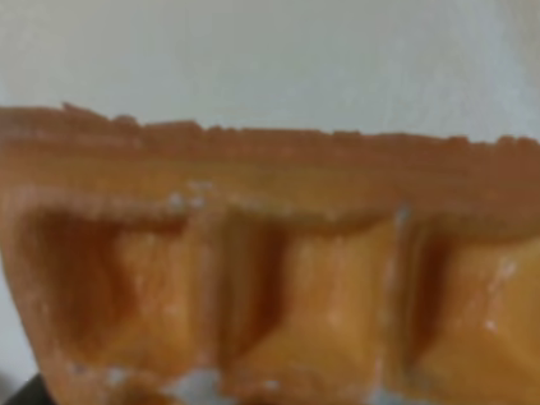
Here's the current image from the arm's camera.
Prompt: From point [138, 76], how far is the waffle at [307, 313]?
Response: Somewhere around 17.8 centimeters.

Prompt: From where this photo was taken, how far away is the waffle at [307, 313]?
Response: Depth: 8.5 centimeters.

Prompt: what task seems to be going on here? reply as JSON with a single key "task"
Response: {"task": "possibly approaching or handling a waffle"}

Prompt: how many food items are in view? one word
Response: One

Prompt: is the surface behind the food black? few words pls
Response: No, it's pale grey or off-white.

